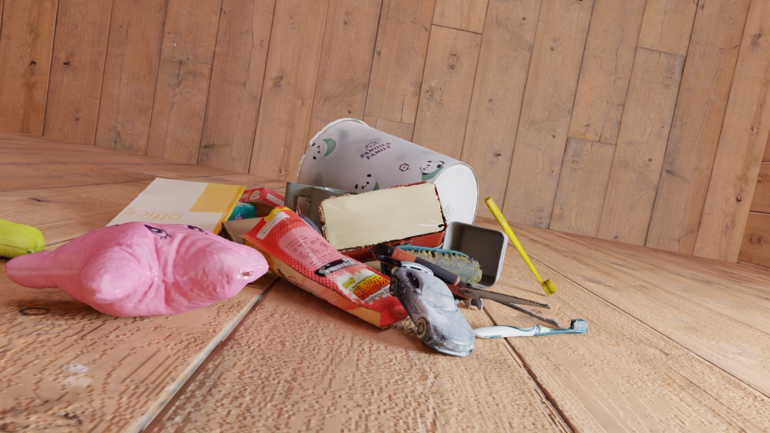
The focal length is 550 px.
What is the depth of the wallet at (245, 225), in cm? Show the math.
Opposite edges: (223, 233), (314, 222)
Physical size across the view ≈ 12.1 cm
Apparent size = √((314 − 223)² + (233 − 222)²) = 92 px
Distance = focal length × physical size ÷ apparent size = 550 × 12.1 ÷ 92 = 72.3 cm
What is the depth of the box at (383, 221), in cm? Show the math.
Opposite edges: (322, 234), (444, 213)
Physical size across the view ≈ 17.0 cm
Apparent size = √((444 − 322)² + (234 − 213)²) = 124 px
Distance = focal length × physical size ÷ apparent size = 550 × 17.0 ÷ 124 = 75.4 cm
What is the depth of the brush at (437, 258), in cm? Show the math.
Opposite edges: (398, 246), (476, 283)
Physical size across the view ≈ 11.8 cm
Apparent size = √((476 − 398)² + (283 − 246)²) = 86 px
Distance = focal length × physical size ÷ apparent size = 550 × 11.8 ÷ 86 = 75.5 cm
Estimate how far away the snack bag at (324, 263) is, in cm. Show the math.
Opposite edges: (258, 222), (400, 320)
Physical size across the view ≈ 18.9 cm
Apparent size = √((400 − 258)² + (320 − 222)²) = 173 px
Distance = focal length × physical size ÷ apparent size = 550 × 18.9 ÷ 173 = 60.1 cm
